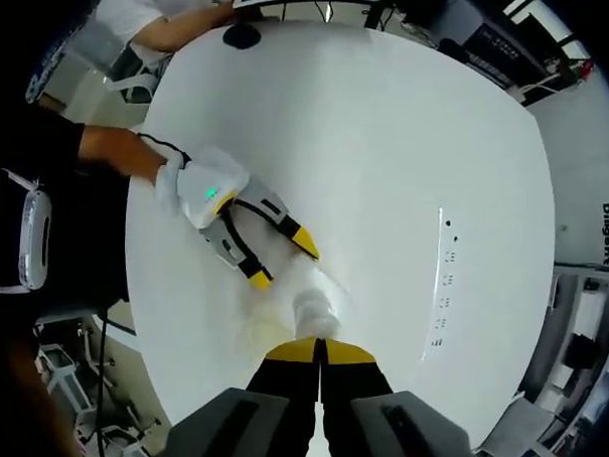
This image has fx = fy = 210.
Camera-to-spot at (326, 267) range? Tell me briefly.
Around 0.295 m.
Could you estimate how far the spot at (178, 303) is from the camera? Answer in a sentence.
The spot at (178, 303) sits about 0.284 m away.
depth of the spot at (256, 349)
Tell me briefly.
Around 0.287 m.
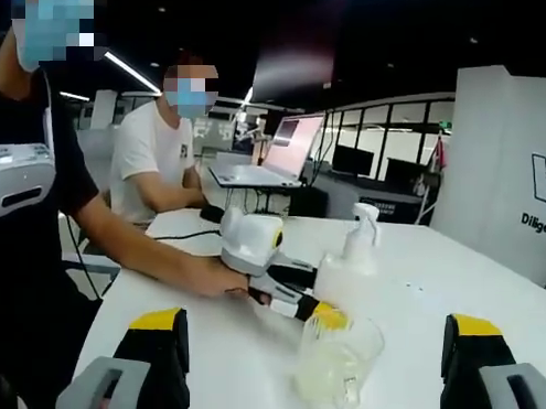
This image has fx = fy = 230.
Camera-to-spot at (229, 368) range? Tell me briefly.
Around 0.205 m.
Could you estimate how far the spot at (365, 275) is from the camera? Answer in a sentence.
The spot at (365, 275) sits about 0.241 m away.
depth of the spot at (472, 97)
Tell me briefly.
Around 1.705 m.
